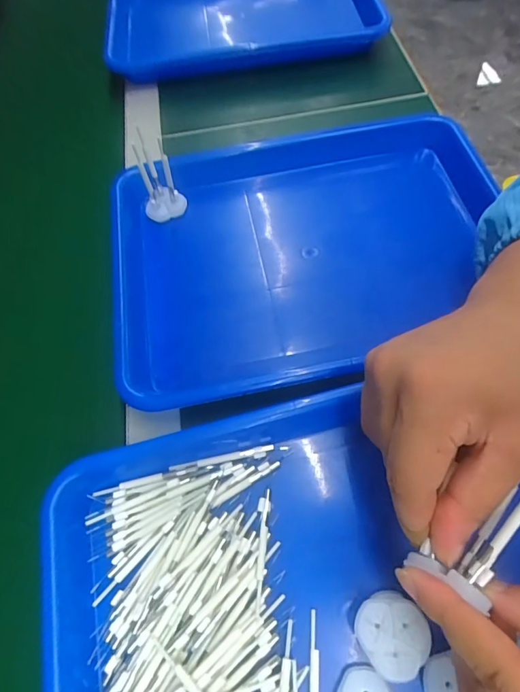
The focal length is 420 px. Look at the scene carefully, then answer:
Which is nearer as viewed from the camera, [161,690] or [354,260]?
[161,690]

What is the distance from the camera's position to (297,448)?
285 millimetres

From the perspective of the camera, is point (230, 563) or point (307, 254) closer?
point (230, 563)

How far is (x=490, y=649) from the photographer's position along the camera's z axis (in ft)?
0.503

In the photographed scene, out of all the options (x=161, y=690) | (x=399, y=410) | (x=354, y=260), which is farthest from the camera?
(x=354, y=260)

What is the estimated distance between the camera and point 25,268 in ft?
3.093

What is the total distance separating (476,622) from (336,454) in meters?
0.131

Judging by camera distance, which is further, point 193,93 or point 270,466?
point 193,93

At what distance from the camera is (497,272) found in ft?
0.783

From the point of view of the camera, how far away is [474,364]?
177 mm

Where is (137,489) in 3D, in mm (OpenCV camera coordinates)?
(-81, 95, 275)

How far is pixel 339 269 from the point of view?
356mm

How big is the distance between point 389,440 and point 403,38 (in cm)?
211.0

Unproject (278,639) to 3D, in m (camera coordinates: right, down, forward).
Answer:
(0.010, 0.165, 0.233)

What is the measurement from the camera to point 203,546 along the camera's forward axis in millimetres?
254

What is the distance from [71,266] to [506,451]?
993 millimetres

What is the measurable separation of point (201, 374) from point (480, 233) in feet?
0.725

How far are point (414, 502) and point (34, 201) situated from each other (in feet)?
3.084

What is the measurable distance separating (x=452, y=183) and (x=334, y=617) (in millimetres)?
383

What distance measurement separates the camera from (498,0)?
2.049 metres

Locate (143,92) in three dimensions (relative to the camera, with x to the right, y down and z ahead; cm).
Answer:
(-13.4, -29.5, 48.1)

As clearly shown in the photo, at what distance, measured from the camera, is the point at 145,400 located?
11.19 inches

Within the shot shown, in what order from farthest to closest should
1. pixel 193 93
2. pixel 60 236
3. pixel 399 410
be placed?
pixel 60 236 > pixel 193 93 > pixel 399 410
